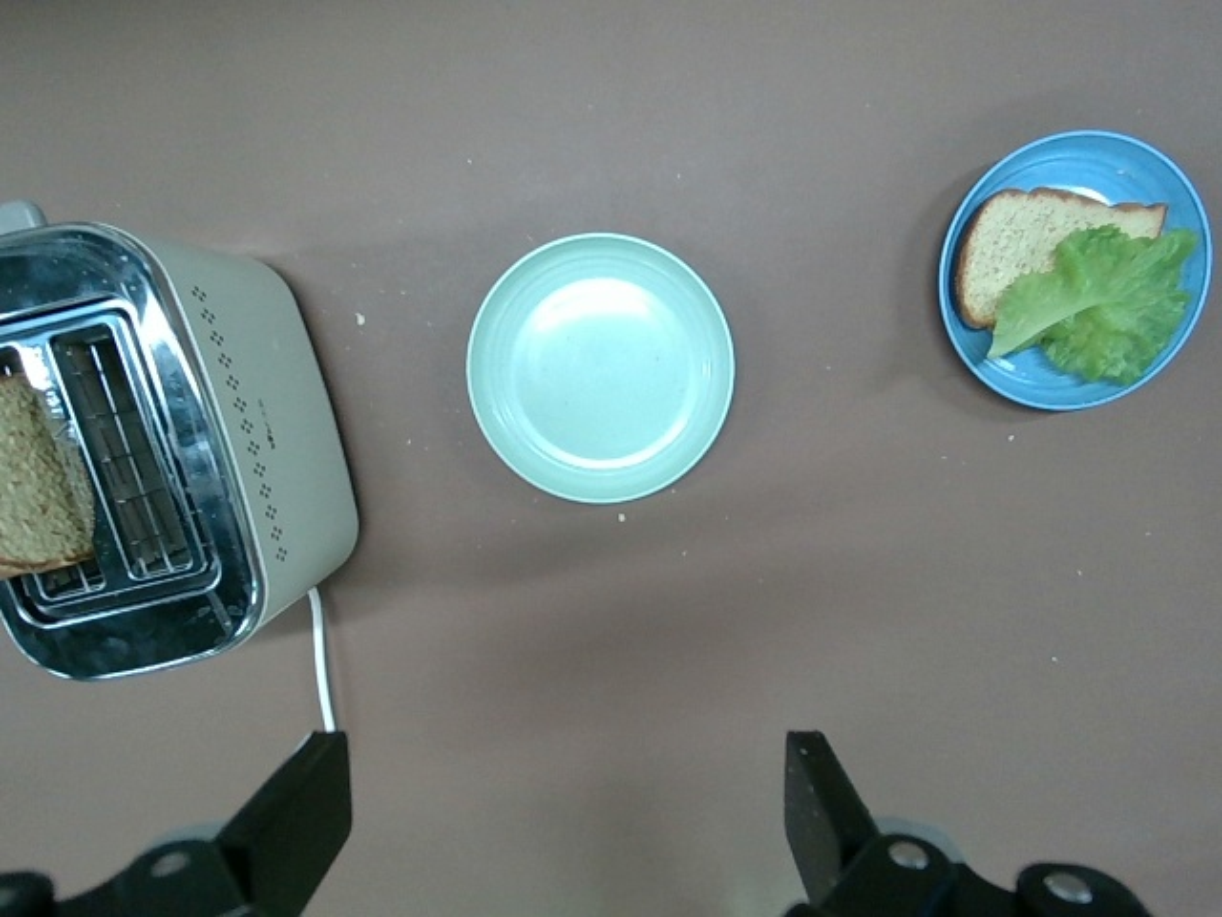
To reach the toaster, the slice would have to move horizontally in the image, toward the left.
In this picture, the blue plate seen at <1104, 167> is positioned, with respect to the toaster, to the right.
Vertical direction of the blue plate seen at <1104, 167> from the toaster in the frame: up
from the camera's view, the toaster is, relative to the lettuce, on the left.
